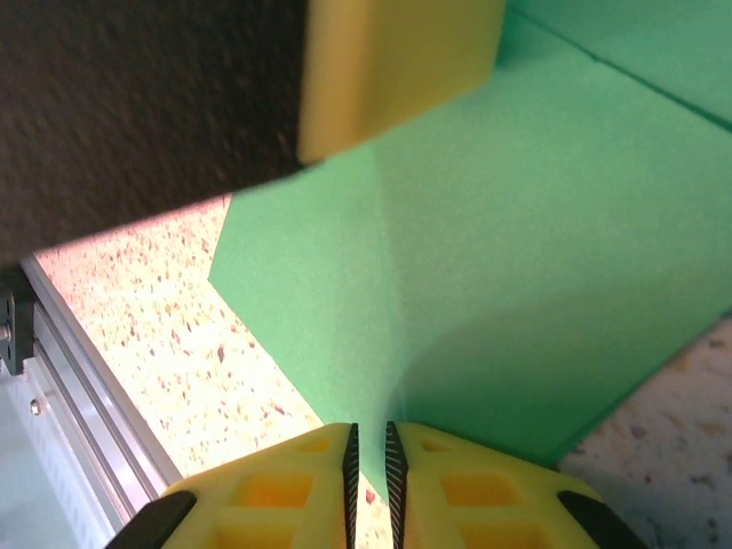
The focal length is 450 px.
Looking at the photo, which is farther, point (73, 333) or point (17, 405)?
point (17, 405)

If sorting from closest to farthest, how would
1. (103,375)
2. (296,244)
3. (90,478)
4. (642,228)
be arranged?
(642,228)
(296,244)
(103,375)
(90,478)

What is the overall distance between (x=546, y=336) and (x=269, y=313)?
71 mm

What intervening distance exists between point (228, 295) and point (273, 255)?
0.085ft

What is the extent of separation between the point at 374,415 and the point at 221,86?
0.263 ft

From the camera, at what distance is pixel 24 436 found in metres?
0.315

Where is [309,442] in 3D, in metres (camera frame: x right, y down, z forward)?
(-0.010, 0.029, 0.080)

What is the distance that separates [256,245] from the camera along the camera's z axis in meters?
0.117

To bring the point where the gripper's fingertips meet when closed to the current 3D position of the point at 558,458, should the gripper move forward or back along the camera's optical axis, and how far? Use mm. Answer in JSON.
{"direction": "back", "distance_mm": 20}

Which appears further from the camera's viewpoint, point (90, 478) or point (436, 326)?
point (90, 478)

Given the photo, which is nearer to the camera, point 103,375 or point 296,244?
point 296,244

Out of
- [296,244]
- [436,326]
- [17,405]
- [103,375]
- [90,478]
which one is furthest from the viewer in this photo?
[17,405]

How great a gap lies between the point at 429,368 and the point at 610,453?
0.033 m

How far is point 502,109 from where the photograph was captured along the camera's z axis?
0.071 m

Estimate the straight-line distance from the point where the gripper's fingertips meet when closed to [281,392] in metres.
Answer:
0.036

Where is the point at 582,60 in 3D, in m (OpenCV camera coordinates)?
(0.030, -0.031, 0.063)

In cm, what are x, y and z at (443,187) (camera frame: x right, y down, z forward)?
(1.3, -1.6, 8.0)

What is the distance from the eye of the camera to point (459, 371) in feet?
0.270

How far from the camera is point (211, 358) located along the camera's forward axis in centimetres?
14.1

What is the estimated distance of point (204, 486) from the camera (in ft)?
0.210

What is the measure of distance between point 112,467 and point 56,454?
0.087 m

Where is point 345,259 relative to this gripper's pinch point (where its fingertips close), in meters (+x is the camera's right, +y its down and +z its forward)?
(-0.006, -0.039, 0.004)

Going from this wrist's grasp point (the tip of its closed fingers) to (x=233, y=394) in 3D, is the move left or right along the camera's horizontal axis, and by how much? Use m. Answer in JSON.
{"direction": "left", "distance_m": 0.042}

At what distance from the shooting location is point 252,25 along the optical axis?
3.1cm

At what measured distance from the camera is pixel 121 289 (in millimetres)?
178

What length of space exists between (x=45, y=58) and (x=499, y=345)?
0.070m

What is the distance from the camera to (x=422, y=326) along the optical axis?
8.6cm
